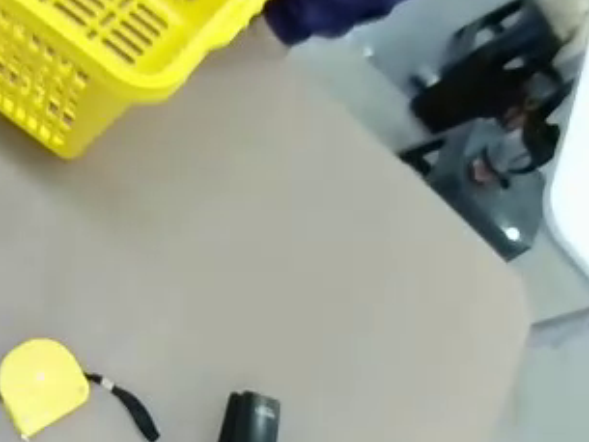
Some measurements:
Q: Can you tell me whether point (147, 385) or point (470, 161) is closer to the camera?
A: point (147, 385)
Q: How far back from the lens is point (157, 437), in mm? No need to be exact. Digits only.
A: 485
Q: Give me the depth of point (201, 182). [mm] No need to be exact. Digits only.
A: 580
